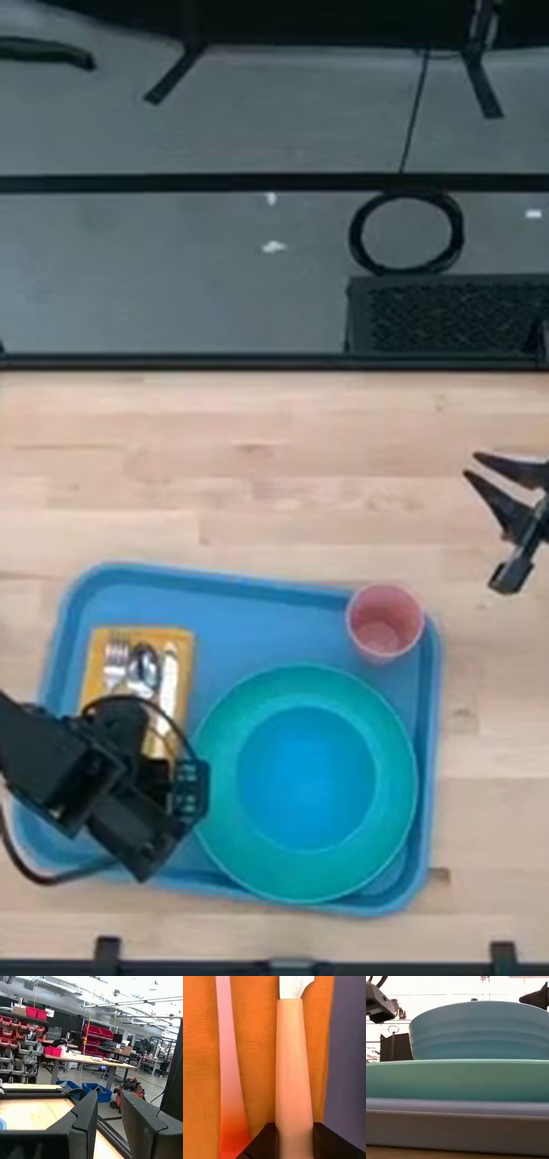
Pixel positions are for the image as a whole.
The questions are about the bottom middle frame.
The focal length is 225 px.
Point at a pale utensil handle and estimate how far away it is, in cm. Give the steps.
Pixel: (293, 1068)
Endpoints: (275, 1106), (311, 1106)
Span in pixels = 311 - 275 = 36 px
Real span: about 1.6 cm
Distance = focal length * real span / span in pixels = 225 * 1.6 / 36 = 10.0 cm
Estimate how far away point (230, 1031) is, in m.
0.096
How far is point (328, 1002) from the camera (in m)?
0.102
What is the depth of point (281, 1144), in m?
0.097
